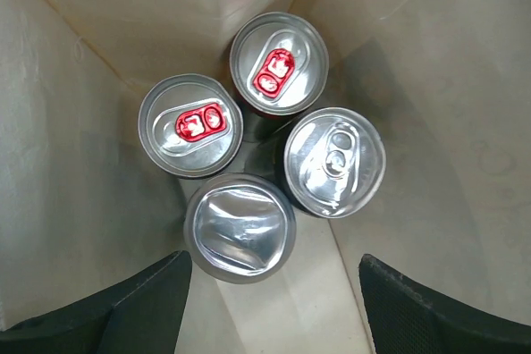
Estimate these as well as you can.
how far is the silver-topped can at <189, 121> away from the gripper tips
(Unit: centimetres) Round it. 8
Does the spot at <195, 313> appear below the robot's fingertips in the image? yes
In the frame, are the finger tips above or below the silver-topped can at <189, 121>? below
